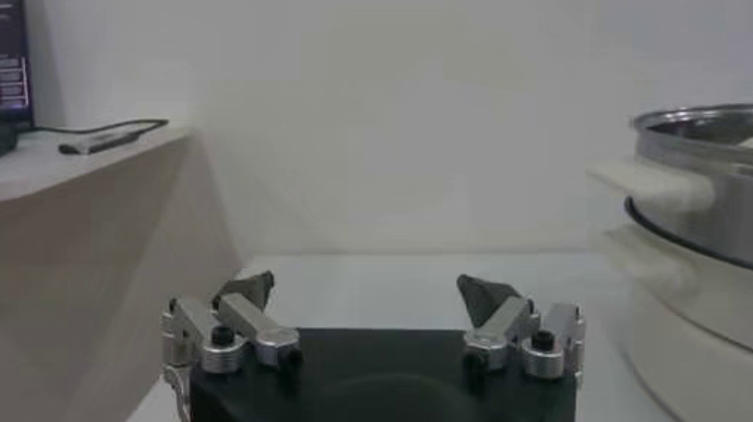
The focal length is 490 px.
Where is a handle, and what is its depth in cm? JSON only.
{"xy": [675, 189], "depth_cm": 32.3}
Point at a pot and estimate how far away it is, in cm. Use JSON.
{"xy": [721, 180], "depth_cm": 31.3}
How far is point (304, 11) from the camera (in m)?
0.664
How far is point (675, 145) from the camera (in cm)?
34.4
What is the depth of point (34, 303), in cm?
81.4
